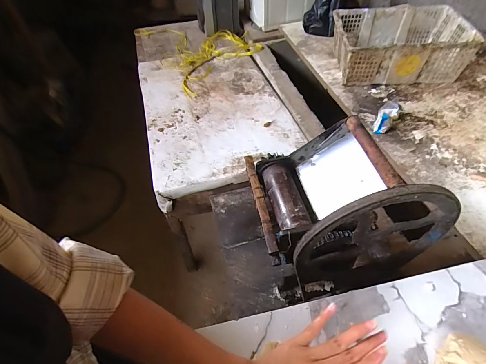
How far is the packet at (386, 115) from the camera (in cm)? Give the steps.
Endpoints: (393, 101), (381, 133)
Actual span ≈ 11.5 cm
Span in pixels = √((393 − 381)² + (133 − 101)²) = 34 px
Focal length ≈ 280 px
Depth = focal length × actual span ÷ span in pixels = 280 × 11.5 ÷ 34 = 94.7 cm
